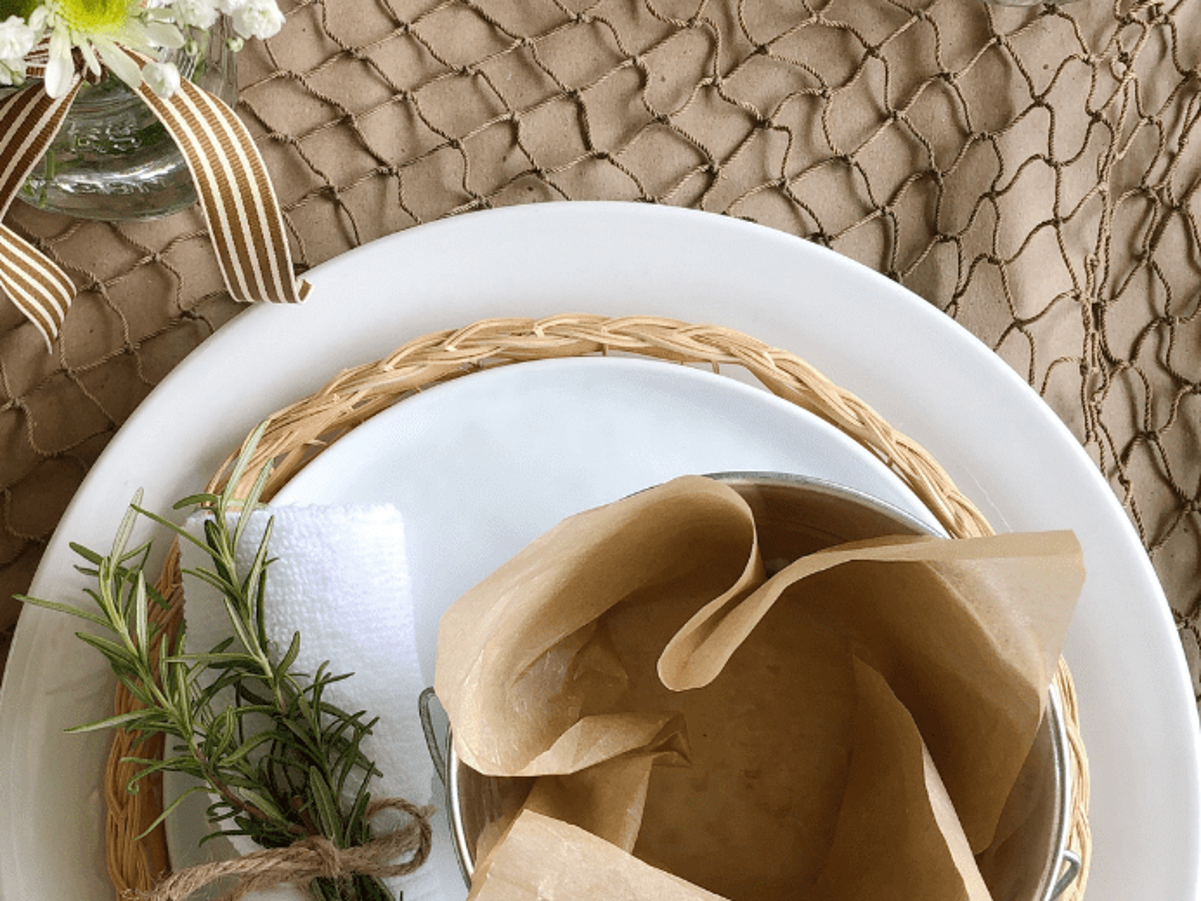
[INFO] the rosemary sprig at column 271, row 761 camera range: 60 cm
[INFO] the white dinner plate at column 465, row 536 depth from viewpoint: 63 cm
[INFO] the metal bucket at column 787, row 538 camera range: 58 cm
[INFO] lens-to-surface at column 716, row 181 distance: 70 cm
